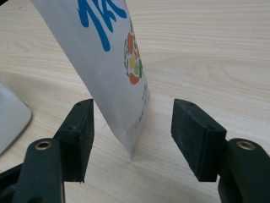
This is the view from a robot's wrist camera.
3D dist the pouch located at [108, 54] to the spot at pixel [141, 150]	9.2 centimetres
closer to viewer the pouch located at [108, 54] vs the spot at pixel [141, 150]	the pouch located at [108, 54]
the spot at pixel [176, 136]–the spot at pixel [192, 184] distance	5.4 centimetres
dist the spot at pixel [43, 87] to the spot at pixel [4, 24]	29.0 centimetres
